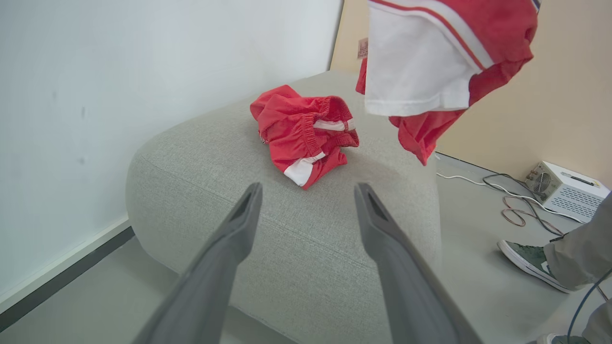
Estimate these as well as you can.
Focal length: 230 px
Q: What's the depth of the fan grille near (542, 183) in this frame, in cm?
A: about 111.0 centimeters
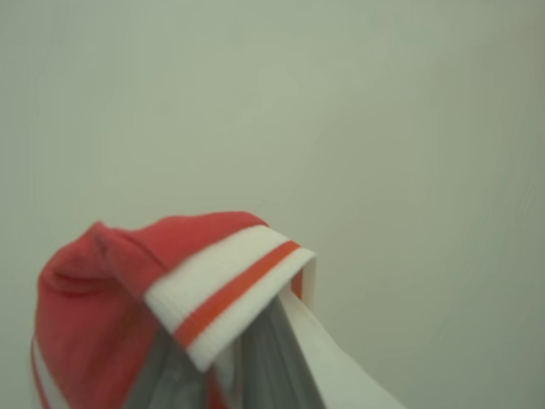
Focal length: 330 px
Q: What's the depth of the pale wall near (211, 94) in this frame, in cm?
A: about 59.4 centimeters
